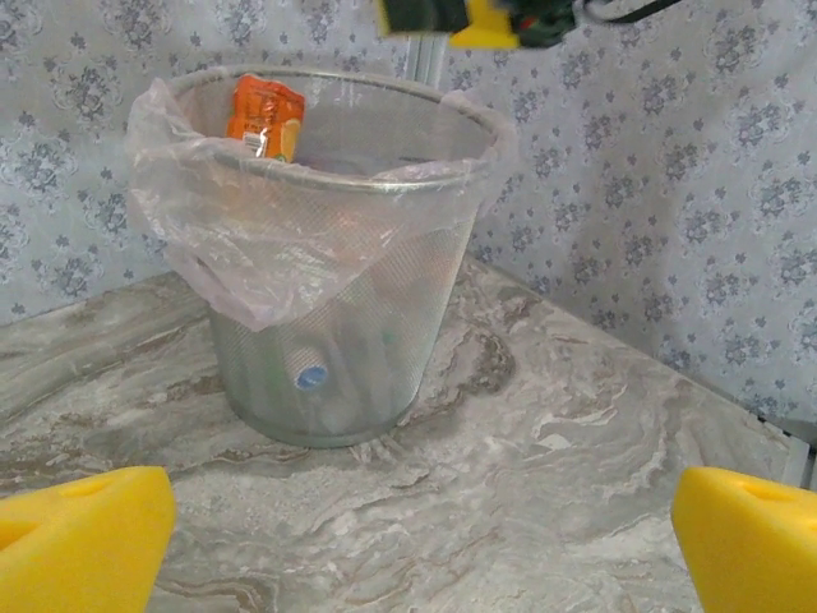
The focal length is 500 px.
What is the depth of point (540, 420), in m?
0.54
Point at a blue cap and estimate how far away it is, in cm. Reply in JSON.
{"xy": [310, 377], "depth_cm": 40.9}
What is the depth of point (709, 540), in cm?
8.2
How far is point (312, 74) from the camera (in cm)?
48.3
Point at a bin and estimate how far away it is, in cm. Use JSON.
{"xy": [332, 256], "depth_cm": 32.3}
